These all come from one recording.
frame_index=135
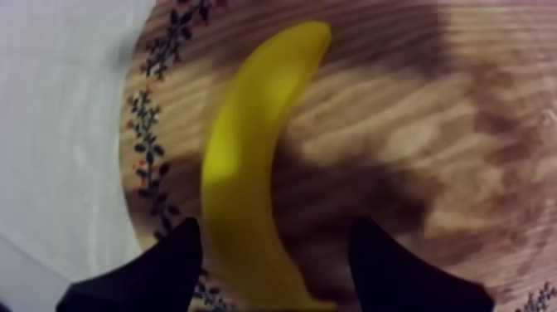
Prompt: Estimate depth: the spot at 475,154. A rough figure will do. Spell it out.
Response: One hundred forty-five millimetres

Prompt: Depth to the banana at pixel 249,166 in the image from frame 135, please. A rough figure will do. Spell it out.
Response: One hundred thirty-two millimetres

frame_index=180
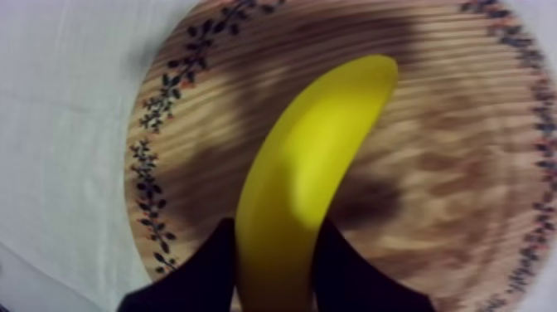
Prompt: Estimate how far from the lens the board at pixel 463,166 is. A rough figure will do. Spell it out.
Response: One hundred seventy-seven millimetres

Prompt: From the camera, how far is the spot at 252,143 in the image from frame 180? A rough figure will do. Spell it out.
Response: One hundred eighty-eight millimetres

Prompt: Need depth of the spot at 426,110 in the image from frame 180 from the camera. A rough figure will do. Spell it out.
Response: One hundred seventy-five millimetres

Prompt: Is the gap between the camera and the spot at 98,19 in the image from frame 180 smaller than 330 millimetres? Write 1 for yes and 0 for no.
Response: 1

